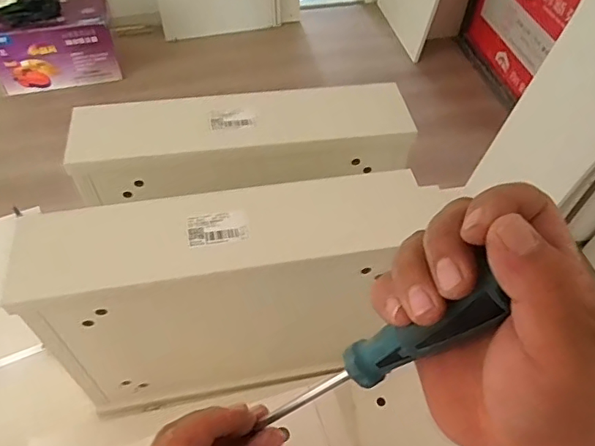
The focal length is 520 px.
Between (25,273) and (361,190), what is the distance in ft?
1.11

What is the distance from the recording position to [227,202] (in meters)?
0.54

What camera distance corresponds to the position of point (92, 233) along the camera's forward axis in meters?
0.49

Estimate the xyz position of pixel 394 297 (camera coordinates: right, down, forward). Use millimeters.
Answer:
(46, 36, 244)

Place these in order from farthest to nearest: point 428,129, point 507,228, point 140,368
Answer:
point 428,129
point 140,368
point 507,228

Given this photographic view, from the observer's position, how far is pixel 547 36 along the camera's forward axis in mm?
2505

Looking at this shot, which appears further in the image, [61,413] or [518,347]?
[61,413]

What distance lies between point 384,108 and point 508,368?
0.50 m

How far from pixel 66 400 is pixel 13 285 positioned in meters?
0.28

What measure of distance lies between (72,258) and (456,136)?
2.37 meters

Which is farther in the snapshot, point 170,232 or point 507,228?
point 170,232

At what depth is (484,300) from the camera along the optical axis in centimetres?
22.6

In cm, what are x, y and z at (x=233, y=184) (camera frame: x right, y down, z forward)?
(-8.3, -5.0, 67.6)

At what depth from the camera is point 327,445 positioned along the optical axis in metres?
0.41

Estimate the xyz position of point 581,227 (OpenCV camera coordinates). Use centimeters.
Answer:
(113.1, 1.6, 202.2)

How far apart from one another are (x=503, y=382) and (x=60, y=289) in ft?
1.32

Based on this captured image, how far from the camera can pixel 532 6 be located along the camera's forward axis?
2532 millimetres

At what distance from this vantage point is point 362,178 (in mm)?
578

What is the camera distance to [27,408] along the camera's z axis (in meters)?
0.67

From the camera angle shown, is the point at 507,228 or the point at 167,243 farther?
the point at 167,243

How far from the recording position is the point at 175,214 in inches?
20.17

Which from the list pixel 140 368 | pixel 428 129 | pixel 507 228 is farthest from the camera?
pixel 428 129

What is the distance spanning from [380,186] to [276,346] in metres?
0.25
